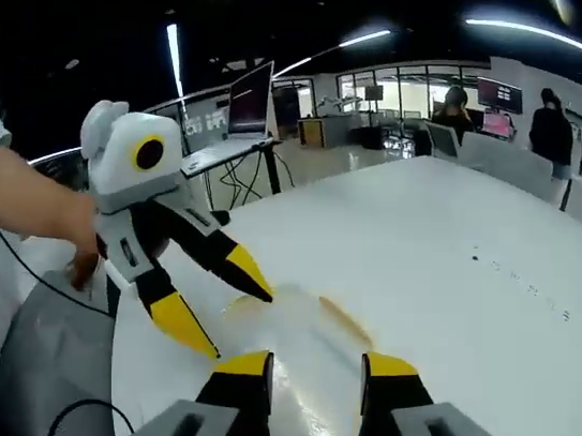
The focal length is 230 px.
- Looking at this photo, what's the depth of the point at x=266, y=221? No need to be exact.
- 50 cm or so.
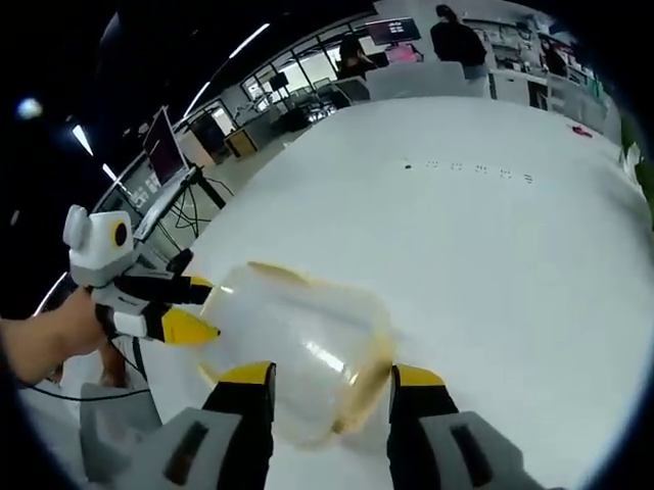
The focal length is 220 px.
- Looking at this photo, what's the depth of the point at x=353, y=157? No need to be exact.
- 42 cm or so.
